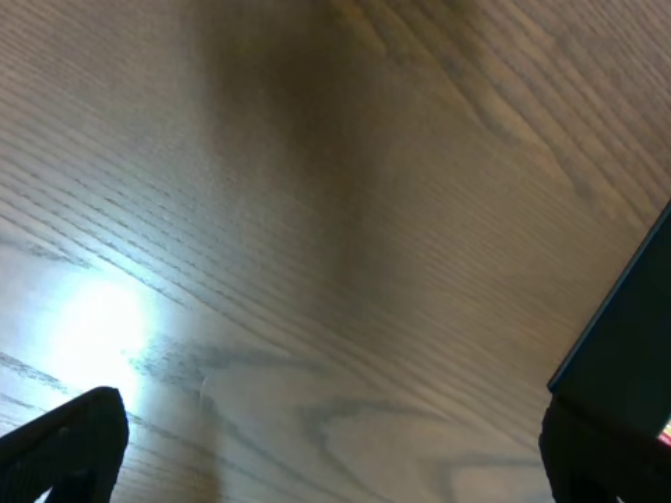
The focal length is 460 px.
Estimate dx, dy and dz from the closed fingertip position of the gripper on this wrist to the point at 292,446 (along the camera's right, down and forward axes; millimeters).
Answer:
(-26, 93, 199)

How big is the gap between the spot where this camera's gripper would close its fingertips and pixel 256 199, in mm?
176

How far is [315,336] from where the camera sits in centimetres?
28.1

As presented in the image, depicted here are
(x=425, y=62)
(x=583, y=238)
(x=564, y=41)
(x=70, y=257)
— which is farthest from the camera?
(x=583, y=238)

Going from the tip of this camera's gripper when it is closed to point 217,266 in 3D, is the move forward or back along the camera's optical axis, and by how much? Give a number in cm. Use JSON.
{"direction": "forward", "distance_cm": 16.1}

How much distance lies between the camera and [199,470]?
0.919 feet

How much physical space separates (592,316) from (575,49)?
0.615 feet

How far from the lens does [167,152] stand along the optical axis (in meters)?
0.237

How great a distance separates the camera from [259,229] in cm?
25.8

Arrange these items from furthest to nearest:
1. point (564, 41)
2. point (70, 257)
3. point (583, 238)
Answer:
1. point (583, 238)
2. point (564, 41)
3. point (70, 257)

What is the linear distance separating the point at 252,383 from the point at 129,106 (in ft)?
0.559

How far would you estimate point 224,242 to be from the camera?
254 mm

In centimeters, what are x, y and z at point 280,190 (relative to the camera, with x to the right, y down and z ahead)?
(-3.1, -3.4, 25.7)

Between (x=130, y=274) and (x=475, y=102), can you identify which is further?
(x=475, y=102)

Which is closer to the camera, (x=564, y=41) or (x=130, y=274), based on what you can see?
(x=130, y=274)

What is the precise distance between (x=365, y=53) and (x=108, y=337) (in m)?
0.213

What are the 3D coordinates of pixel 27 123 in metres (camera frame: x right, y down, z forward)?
(-0.150, -0.062, 0.217)

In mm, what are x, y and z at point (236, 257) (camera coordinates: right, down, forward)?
(-56, 4, 258)

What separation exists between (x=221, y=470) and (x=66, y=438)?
0.237 meters

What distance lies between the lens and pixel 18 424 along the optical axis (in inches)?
9.68

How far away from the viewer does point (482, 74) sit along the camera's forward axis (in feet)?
0.898

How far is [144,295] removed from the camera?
0.249 m

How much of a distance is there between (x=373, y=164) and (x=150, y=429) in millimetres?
206

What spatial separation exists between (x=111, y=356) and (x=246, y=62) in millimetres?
178

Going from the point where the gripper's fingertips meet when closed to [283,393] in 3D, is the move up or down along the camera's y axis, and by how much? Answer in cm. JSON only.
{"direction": "down", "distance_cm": 5.5}

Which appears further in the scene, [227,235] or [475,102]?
[475,102]

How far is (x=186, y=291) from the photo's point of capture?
0.255 metres
